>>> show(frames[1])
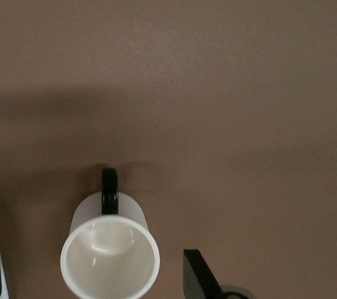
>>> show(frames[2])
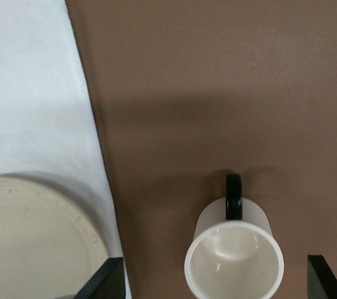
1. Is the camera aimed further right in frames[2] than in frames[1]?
no
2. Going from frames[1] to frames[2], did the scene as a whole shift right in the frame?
yes
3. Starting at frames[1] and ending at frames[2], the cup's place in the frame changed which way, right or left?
right
